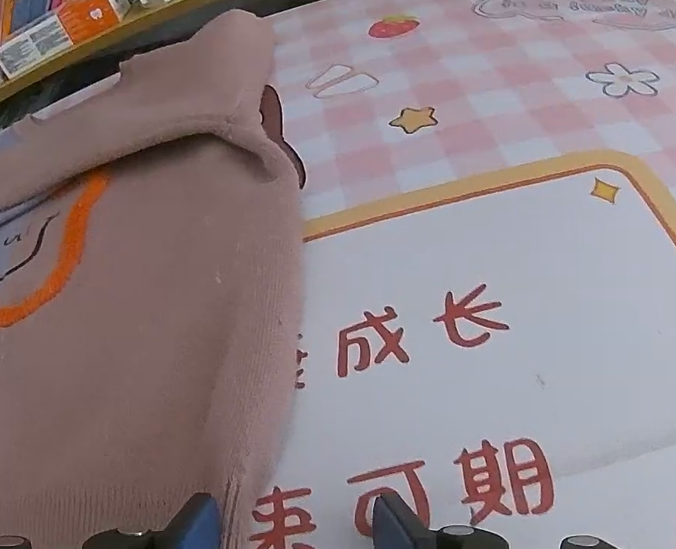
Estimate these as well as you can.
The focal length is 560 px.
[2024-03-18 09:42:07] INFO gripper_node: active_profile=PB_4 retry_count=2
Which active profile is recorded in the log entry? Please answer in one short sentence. The active profile recorded is PB_4.
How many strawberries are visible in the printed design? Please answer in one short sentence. There is one strawberry visible in the printed design.
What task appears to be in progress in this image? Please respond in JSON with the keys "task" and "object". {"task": "folding or arranging a garment", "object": "pinkish-brown knitted top"}
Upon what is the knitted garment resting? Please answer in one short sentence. The garment is resting on a printed covering with a pink-and-white checked pattern and a white panel.
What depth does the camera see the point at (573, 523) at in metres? 0.143
